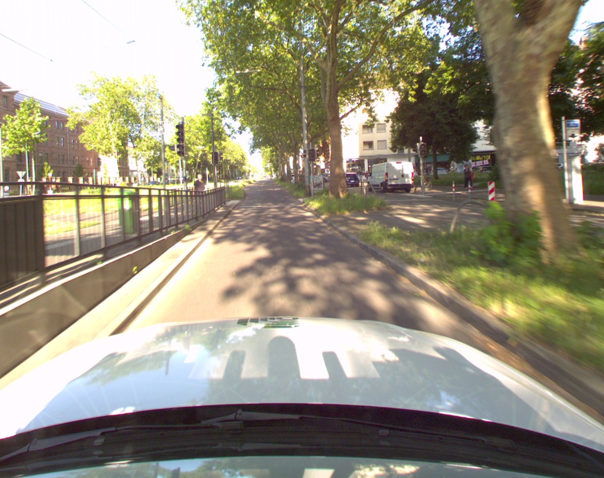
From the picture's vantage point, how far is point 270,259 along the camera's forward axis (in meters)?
7.19

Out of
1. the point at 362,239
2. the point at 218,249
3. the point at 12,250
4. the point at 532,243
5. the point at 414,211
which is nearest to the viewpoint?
the point at 12,250

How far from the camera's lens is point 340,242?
29.4ft

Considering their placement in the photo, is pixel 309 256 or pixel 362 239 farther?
pixel 362 239

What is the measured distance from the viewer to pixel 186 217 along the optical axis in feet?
33.7

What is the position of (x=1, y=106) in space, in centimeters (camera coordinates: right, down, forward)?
(-4497, -1920, 4944)

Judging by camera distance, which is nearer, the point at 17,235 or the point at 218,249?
the point at 17,235

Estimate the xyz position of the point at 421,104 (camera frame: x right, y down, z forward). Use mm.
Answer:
(10784, -12055, 33952)

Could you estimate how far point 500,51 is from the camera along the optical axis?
478 centimetres

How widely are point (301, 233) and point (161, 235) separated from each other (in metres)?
4.09

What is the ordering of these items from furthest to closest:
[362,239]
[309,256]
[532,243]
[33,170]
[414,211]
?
[33,170]
[414,211]
[362,239]
[309,256]
[532,243]

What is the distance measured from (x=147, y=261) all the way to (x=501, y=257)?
5127 millimetres

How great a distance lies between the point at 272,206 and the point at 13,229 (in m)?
17.0

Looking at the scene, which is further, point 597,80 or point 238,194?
point 238,194

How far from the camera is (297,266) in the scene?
6.64 metres

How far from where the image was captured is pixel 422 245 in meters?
7.12

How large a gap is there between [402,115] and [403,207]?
23.3 metres

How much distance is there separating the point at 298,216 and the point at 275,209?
3.18m

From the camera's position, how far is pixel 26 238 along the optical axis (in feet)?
10.4

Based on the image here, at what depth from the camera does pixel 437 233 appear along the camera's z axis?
30.3 ft

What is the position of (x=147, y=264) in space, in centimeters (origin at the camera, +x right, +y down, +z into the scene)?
(-259, 41, 617)

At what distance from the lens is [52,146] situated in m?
72.0

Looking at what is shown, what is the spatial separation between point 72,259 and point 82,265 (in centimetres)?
42
